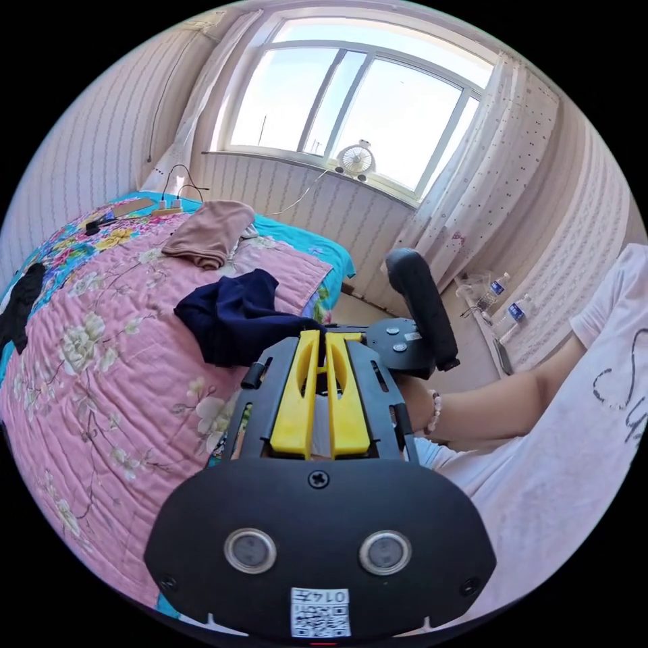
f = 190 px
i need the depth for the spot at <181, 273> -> 46.0cm
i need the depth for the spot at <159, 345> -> 30.3cm
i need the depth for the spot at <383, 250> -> 137.8cm
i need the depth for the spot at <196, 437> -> 23.8cm
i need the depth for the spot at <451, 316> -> 106.6cm
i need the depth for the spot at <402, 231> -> 117.7cm
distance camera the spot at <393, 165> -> 108.4cm
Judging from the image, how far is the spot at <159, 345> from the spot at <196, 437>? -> 20.7cm
